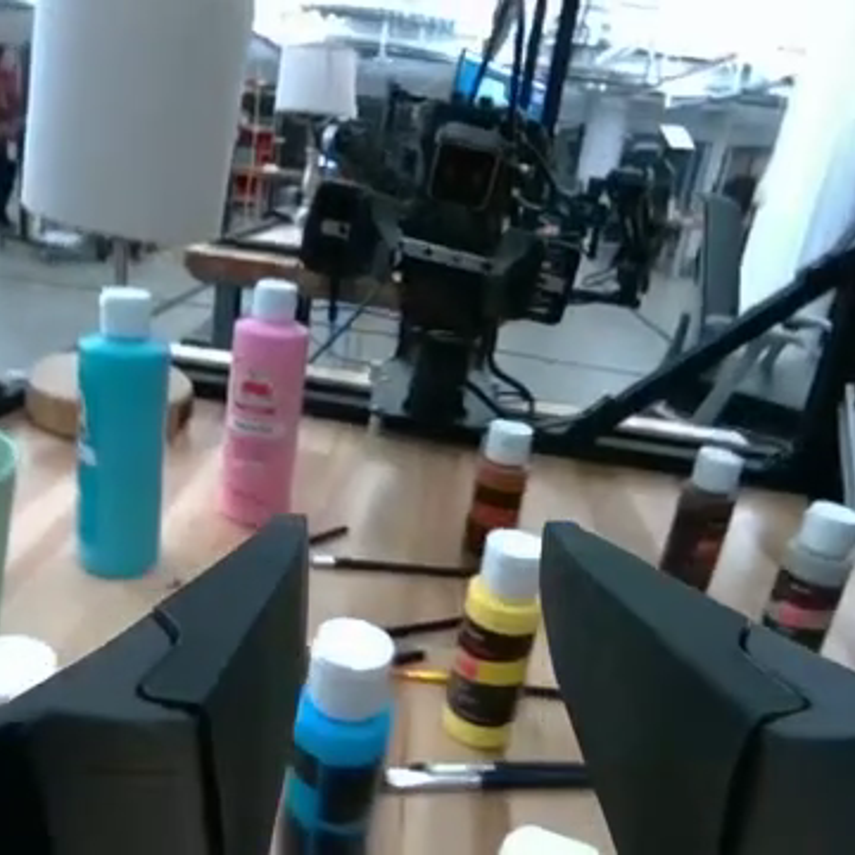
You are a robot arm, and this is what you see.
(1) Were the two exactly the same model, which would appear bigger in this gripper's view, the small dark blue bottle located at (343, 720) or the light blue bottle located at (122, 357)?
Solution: the small dark blue bottle
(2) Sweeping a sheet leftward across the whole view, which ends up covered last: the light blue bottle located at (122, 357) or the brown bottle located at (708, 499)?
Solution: the light blue bottle
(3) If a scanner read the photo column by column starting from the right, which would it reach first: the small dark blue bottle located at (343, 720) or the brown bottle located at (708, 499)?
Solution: the brown bottle
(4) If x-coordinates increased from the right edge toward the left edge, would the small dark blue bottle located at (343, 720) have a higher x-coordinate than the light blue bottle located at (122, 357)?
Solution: no
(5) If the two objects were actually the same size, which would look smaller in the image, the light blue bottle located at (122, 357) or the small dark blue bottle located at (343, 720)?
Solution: the light blue bottle
